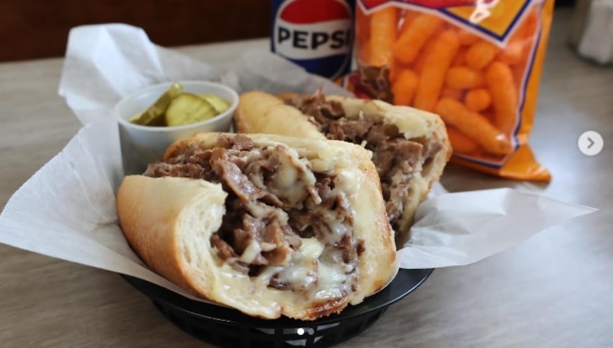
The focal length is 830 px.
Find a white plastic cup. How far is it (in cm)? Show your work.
Position in the image: (163, 136)
Endpoints: (121, 143), (234, 91)
Span in pixels = √((234 − 121)² + (143 − 91)²) = 124 px
Actual span ≈ 6.5 cm
Depth = focal length × actual span / span in pixels = 830 × 6.5 / 124 = 43.5 cm
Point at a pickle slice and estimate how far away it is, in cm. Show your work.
Position in the image: (158, 107)
Endpoints: (141, 124), (181, 85)
Span in pixels = √((181 − 141)² + (124 − 85)²) = 56 px
Actual span ≈ 3.0 cm
Depth = focal length × actual span / span in pixels = 830 × 3.0 / 56 = 44.5 cm
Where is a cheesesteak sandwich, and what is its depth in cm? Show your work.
Position in the image: (263, 222)
Endpoints: (117, 201), (392, 241)
Span in pixels = √((392 − 117)² + (241 − 201)²) = 278 px
Actual span ≈ 11.0 cm
Depth = focal length × actual span / span in pixels = 830 × 11.0 / 278 = 32.8 cm
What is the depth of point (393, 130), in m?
0.396
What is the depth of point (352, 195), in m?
0.337
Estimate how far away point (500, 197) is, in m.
0.377
